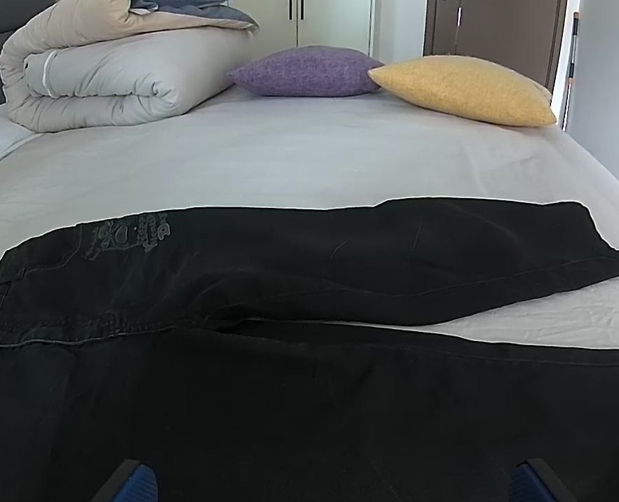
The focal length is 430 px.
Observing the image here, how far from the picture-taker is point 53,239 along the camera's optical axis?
1.626ft

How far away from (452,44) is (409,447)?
3.504 meters

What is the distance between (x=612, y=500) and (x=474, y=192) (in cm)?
45.7

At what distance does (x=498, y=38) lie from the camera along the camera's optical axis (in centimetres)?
285.7

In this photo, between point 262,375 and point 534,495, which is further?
point 262,375

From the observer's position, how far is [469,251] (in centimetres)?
42.8

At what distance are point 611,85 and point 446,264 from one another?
93.63 inches

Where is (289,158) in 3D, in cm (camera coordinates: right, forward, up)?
(-3.2, 69.9, 15.1)

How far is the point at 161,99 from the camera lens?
38.92 inches

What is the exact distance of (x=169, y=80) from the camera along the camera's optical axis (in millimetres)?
969

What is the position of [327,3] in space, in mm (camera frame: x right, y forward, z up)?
(118, 2955, 1911)

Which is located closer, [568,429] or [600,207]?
[568,429]

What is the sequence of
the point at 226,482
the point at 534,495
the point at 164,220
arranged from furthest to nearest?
the point at 164,220 → the point at 226,482 → the point at 534,495

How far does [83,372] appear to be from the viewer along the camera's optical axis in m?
0.313

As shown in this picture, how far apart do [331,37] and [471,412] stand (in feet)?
10.976

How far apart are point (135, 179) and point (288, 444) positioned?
566 mm

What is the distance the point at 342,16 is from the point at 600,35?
6.024ft

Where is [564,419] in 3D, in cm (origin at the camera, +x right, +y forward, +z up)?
(18.5, 25.9, -11.4)

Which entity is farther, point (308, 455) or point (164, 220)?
point (164, 220)

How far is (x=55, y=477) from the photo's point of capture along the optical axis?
231mm

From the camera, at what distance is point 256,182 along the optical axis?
2.062 ft

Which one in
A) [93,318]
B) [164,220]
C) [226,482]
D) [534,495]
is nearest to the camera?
[534,495]

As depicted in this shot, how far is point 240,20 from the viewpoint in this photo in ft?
3.797
